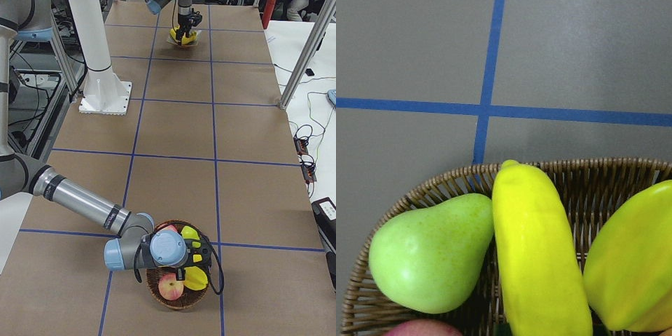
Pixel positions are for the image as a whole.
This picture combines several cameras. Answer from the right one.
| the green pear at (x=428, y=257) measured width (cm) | 7.7 |
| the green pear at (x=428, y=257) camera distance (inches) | 8.0 |
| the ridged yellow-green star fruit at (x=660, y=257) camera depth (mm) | 183 |
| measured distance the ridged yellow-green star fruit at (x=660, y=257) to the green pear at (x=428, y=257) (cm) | 13.4 |
